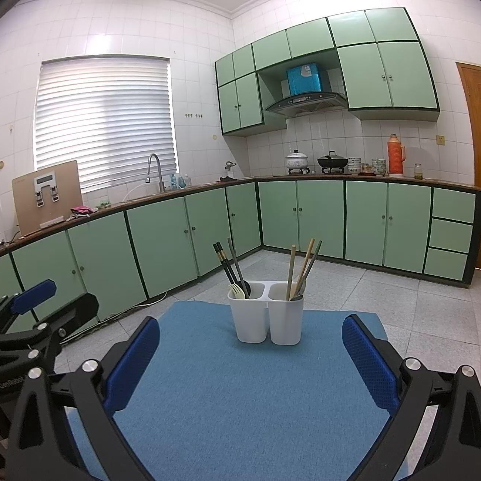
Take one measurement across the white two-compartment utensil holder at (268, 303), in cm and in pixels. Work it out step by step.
Physical span ≈ 14.3 cm
Opposite edges: (231, 309), (302, 314)
Apparent span = √((302 − 231)² + (314 − 309)²) = 71 px
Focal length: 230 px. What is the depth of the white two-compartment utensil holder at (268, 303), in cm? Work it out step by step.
Depth = focal length × physical span ÷ apparent span = 230 × 14.3 ÷ 71 = 46.3 cm
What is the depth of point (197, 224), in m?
1.804
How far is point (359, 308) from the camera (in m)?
1.312
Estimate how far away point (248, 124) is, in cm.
219.8
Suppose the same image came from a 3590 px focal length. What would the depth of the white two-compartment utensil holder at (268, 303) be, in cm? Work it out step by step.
Depth = focal length × physical span ÷ apparent span = 3590 × 14.3 ÷ 71 = 723.1 cm
